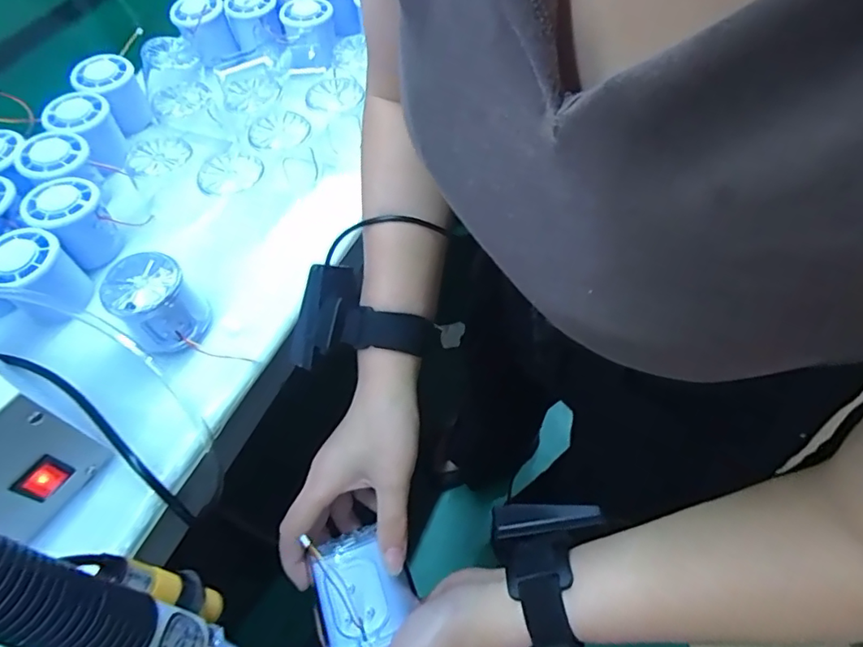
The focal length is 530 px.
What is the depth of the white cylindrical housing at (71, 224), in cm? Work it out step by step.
Endpoints: (35, 187), (118, 254)
True size ≈ 9.0 cm
Size in pixels = √((118 - 35)² + (254 - 187)²) = 107 px
Distance from the camera = focal length × true size / size in pixels = 530 × 9.0 / 107 = 44.6 cm
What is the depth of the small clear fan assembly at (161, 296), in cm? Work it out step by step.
Endpoints: (120, 258), (185, 349)
True size ≈ 8.5 cm
Size in pixels = √((185 - 120)² + (349 - 258)²) = 112 px
Distance from the camera = focal length × true size / size in pixels = 530 × 8.5 / 112 = 40.2 cm
